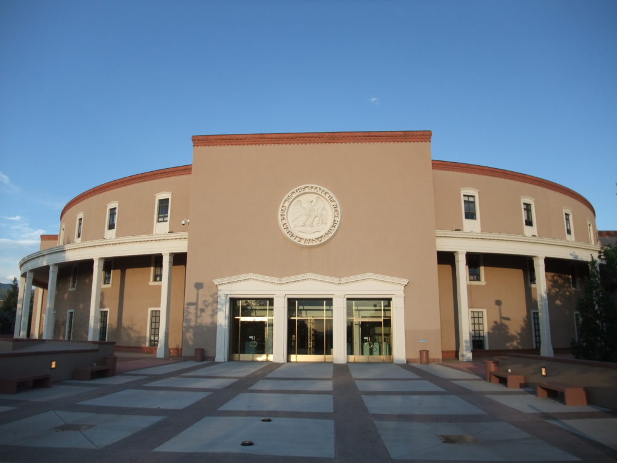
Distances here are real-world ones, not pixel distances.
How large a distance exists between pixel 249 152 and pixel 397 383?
620 inches

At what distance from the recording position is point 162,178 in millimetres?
30578

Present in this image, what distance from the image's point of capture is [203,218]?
2589 centimetres

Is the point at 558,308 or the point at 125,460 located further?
the point at 558,308

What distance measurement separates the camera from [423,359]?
23.1 metres

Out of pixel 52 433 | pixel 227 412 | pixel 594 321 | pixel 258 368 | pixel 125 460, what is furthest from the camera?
pixel 258 368

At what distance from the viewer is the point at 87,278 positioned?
33.6m

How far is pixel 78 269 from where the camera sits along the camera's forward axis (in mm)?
34594

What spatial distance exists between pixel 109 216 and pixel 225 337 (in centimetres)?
1469

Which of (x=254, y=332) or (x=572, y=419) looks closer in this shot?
(x=572, y=419)

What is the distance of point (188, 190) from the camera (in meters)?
29.8

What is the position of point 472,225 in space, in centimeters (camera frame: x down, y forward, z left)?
(-36, 2836, -1027)

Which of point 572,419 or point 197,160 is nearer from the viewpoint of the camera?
point 572,419

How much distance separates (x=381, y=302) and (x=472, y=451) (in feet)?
54.0

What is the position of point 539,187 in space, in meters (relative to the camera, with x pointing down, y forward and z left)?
(-3.03, 31.05, -15.82)

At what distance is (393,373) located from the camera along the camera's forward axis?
752 inches

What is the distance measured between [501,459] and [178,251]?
2210 cm

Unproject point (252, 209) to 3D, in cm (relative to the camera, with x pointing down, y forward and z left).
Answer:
(-124, 2564, 315)

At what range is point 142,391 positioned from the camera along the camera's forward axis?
556 inches

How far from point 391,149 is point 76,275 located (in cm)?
2542

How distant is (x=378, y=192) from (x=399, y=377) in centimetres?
1094

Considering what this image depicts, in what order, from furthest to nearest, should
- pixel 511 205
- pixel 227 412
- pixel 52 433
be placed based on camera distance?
pixel 511 205
pixel 227 412
pixel 52 433

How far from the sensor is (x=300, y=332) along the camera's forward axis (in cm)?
2441
